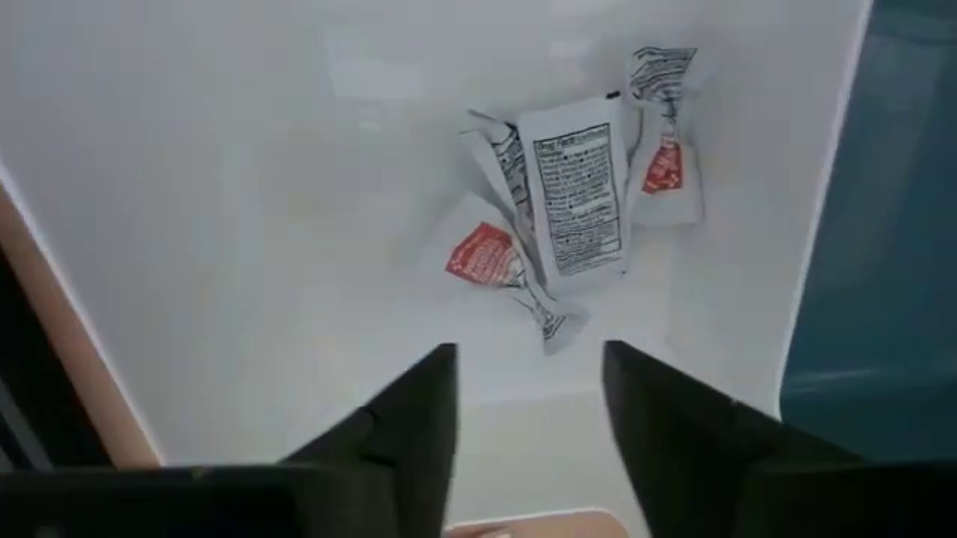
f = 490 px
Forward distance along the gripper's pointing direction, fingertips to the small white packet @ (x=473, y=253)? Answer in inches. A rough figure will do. 2
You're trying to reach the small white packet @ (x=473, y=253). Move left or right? left
